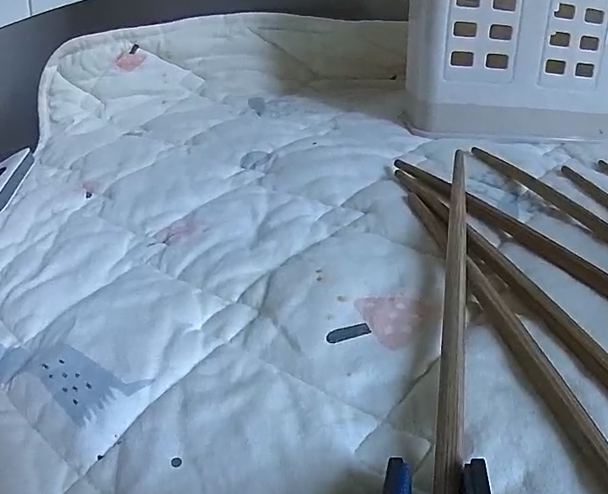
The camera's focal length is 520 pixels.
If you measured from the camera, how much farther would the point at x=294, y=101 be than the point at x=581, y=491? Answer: Close to 295 millimeters.
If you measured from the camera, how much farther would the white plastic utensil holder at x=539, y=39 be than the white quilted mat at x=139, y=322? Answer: Close to 104 millimeters.
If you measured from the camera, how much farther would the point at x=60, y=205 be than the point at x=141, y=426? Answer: Close to 145 millimeters.
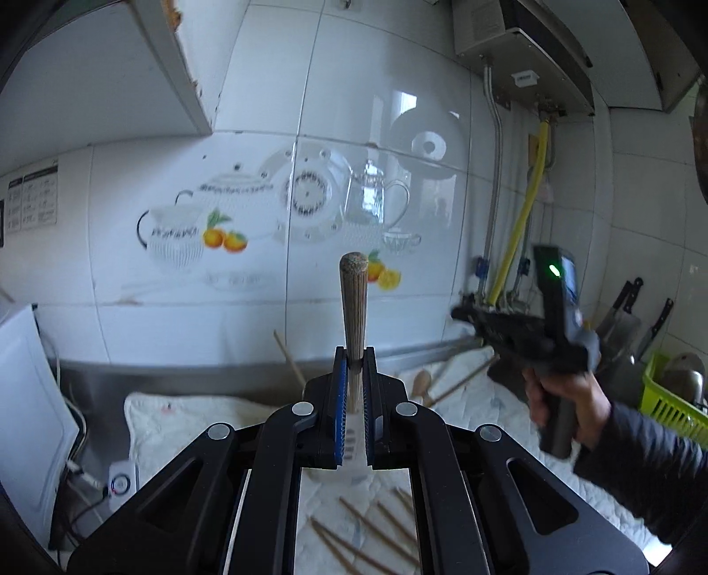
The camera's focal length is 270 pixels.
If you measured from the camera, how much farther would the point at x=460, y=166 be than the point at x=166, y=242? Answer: Close to 153 millimeters.
